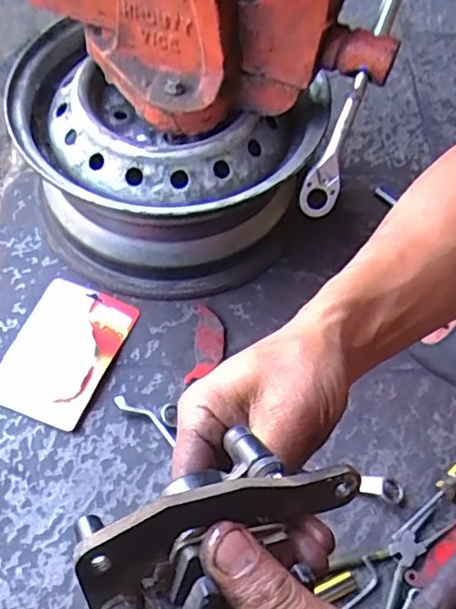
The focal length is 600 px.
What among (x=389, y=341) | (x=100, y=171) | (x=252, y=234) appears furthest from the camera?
(x=252, y=234)

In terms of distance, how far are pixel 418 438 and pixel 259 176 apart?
12.92 inches

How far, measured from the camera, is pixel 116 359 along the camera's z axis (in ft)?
2.168

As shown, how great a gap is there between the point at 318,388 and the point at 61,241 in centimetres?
51.9

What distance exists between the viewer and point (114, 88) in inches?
26.68

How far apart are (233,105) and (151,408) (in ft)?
1.079

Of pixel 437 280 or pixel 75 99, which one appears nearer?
pixel 437 280

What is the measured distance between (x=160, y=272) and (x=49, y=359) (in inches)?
6.41

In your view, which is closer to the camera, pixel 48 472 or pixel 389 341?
pixel 389 341

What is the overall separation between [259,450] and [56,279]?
20.54 inches

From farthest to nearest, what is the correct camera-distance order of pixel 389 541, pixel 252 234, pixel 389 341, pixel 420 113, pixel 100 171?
pixel 420 113 → pixel 252 234 → pixel 100 171 → pixel 389 541 → pixel 389 341

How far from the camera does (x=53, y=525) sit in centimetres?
55.9

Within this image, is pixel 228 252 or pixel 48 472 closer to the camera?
pixel 48 472

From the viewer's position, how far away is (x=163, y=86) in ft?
2.083

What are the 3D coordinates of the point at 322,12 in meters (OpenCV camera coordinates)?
(0.081, -0.255, 0.570)

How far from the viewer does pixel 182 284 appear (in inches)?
27.85

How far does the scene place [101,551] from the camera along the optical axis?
7.59 inches

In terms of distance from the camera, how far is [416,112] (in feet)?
2.997

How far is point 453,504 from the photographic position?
0.599 meters

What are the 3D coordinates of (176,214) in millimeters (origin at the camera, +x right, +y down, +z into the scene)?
(-52, -88, 604)

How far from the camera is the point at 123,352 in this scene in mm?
668

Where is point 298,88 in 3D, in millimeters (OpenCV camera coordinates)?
(68, -212, 631)

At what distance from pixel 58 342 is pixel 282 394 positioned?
0.434 meters
